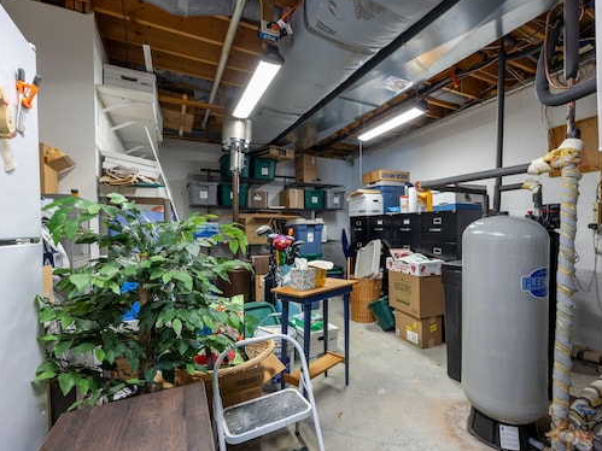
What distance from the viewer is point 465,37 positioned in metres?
1.96

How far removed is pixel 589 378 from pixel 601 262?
43.9 inches

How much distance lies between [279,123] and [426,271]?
2437 mm

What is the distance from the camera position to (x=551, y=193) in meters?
2.91

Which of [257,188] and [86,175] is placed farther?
[257,188]

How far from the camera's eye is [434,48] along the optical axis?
2.02m

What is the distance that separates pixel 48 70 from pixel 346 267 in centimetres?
445

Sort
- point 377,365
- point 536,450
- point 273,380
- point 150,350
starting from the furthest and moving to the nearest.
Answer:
point 377,365
point 273,380
point 536,450
point 150,350

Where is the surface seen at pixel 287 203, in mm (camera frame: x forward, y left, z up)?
(5284, 211, 403)

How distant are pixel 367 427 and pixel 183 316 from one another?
143 cm

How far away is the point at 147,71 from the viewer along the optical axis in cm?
277

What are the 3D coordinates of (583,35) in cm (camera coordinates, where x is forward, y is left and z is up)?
(227, -244, 164)

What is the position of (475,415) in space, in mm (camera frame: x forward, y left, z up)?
(1610, -1072, -1161)

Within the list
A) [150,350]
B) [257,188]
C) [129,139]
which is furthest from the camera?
[257,188]

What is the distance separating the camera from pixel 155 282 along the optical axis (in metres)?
1.19

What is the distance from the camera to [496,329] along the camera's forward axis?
4.81ft

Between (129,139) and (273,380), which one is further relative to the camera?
(129,139)

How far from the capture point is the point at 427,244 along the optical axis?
11.4ft

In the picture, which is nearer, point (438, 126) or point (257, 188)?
point (438, 126)

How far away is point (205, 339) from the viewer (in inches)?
47.5

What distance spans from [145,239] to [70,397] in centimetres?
81

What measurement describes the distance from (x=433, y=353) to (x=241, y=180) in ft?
12.7

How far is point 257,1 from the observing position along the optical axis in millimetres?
2236
